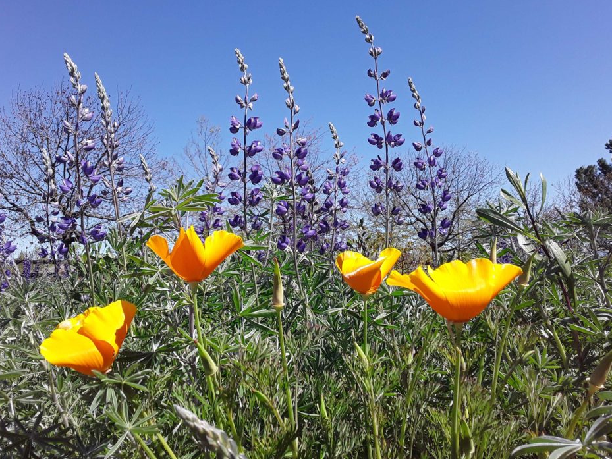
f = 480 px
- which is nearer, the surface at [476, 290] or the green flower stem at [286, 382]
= surface at [476, 290]
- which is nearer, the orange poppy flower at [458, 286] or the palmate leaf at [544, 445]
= palmate leaf
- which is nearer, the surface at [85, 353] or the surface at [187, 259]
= surface at [85, 353]
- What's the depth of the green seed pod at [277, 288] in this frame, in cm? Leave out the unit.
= 25.7
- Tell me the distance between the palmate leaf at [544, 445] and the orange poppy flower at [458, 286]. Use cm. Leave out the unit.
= 7.2
